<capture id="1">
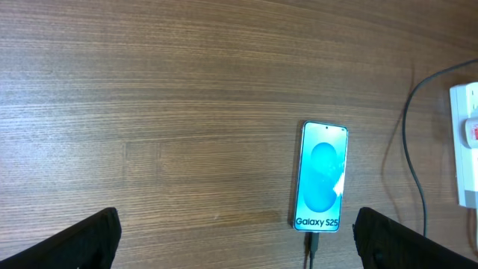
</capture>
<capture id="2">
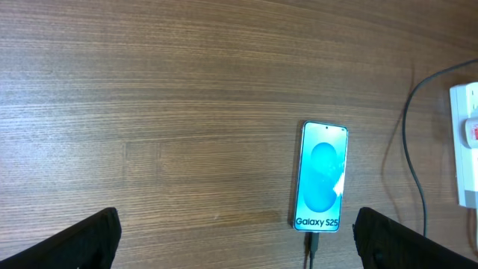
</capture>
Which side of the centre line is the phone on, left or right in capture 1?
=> Right.
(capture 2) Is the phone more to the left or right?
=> Right.
